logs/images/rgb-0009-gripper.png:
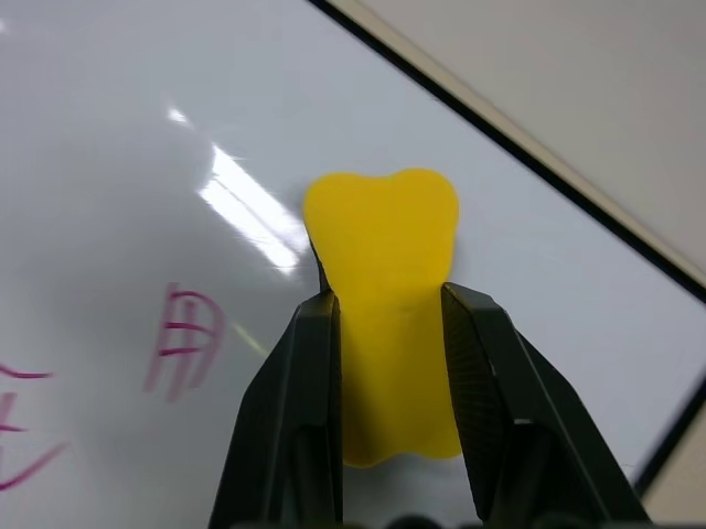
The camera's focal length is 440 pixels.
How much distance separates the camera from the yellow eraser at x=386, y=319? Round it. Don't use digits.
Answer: Ten centimetres.
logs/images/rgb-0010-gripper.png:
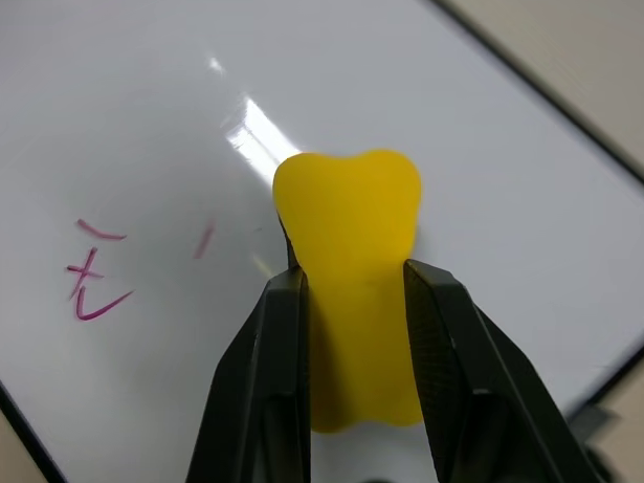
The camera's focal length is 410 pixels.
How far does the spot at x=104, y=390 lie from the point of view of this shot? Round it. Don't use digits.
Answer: Thirteen centimetres.
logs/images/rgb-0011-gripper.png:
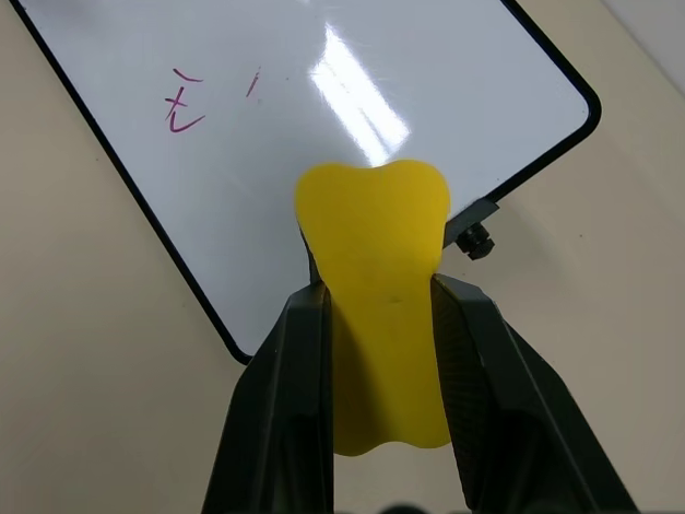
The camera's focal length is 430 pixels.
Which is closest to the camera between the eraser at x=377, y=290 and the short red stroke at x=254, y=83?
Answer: The eraser.
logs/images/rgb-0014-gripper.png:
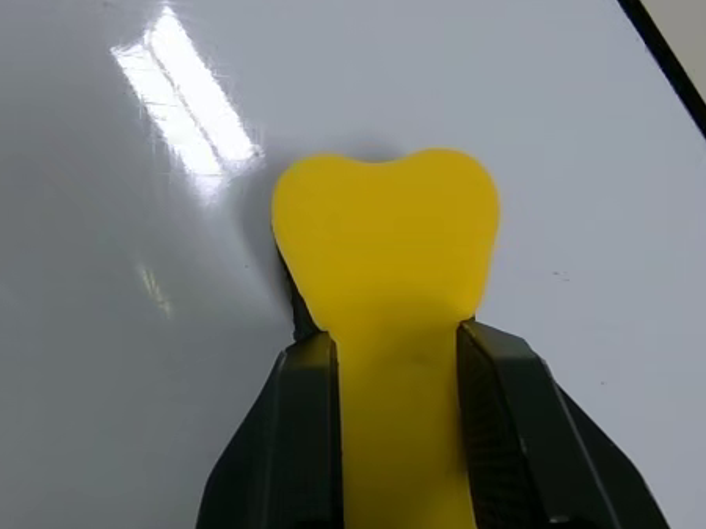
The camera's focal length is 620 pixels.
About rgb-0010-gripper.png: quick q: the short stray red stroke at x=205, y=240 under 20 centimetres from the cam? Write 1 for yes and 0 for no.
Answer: 1
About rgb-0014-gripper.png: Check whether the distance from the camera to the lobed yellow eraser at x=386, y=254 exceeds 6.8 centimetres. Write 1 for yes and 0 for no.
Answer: 1
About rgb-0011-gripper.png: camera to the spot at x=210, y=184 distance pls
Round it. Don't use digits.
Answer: Twenty-two centimetres.
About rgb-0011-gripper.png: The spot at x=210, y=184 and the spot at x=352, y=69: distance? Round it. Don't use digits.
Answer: Nine centimetres.
